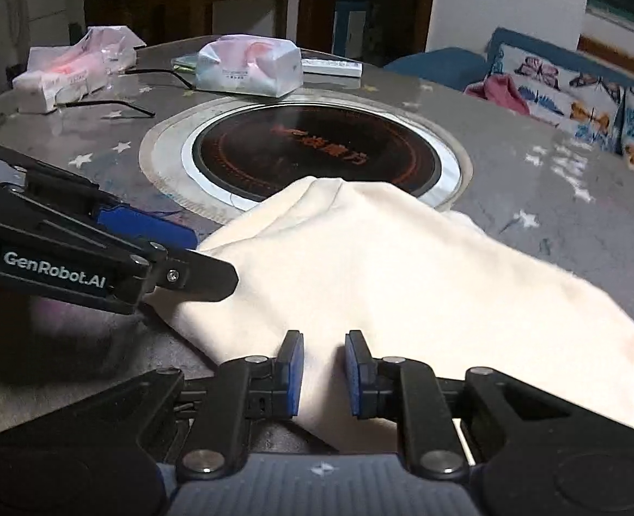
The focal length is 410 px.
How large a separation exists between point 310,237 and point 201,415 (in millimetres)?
154

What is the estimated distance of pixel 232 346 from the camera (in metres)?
0.159

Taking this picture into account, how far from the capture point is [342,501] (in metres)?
0.050

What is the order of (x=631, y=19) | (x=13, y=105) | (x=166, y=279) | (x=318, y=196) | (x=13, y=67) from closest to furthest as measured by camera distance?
(x=166, y=279), (x=318, y=196), (x=13, y=105), (x=631, y=19), (x=13, y=67)

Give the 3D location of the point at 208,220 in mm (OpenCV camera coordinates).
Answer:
(-73, -25, 265)

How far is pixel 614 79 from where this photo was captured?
127.3 cm

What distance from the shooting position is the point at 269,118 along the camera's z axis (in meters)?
0.424

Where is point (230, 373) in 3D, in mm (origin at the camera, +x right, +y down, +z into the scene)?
(-20, 27, 91)

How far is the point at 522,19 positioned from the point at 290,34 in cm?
144.3

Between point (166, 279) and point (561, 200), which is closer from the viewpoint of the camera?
point (166, 279)

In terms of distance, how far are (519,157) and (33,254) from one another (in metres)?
0.437

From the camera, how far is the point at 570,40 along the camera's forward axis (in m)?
1.434

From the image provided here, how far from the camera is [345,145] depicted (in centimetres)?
38.0

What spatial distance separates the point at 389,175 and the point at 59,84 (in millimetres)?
435

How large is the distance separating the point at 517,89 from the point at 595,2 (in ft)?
3.891

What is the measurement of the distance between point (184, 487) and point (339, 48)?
339.9 centimetres

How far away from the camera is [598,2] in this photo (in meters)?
1.625

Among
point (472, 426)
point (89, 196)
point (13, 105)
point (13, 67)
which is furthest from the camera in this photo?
point (13, 67)

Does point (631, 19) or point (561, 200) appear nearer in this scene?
point (561, 200)

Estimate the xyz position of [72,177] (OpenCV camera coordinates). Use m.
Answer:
(-0.128, -0.041, 0.181)

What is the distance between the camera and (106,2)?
122.19 inches

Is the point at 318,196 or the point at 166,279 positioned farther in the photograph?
the point at 318,196

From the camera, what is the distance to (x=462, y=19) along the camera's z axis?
5.519 feet
